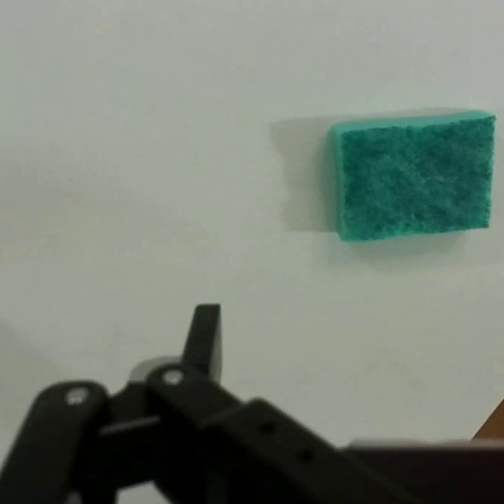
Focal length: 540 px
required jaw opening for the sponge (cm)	8.3
